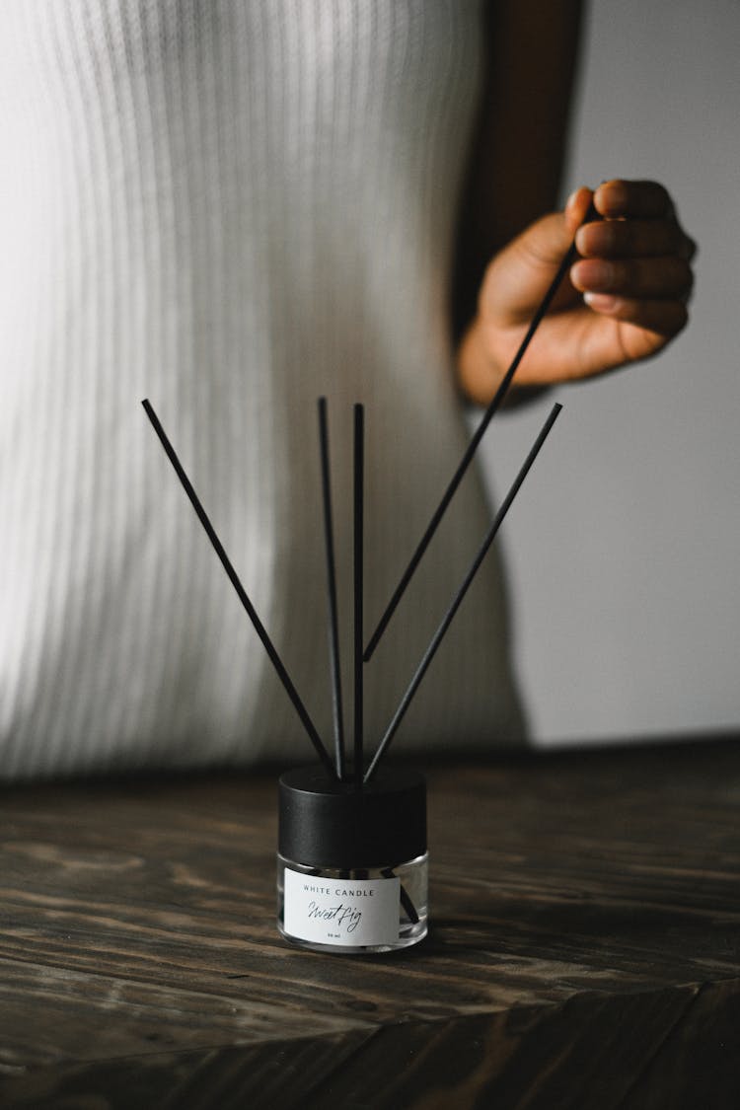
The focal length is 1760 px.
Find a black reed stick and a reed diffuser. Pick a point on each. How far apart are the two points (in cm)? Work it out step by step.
Black reed stick: at (475, 445), depth ≈ 73.7 cm
Reed diffuser: at (341, 791), depth ≈ 70.0 cm
Offset in the image plane ≈ 15.0 cm
Depth offset = 73.7 - 70.0 = 3.7 cm
Distance = √(offset in the image plane² + depth offset²) = √(15.0² + 3.7²) = 15.4 cm
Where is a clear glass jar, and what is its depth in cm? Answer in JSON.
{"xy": [353, 906], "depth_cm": 69.3}
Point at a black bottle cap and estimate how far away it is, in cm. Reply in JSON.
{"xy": [352, 818], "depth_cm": 68.8}
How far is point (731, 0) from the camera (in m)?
1.056
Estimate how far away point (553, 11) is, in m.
1.026
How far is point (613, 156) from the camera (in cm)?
104.2
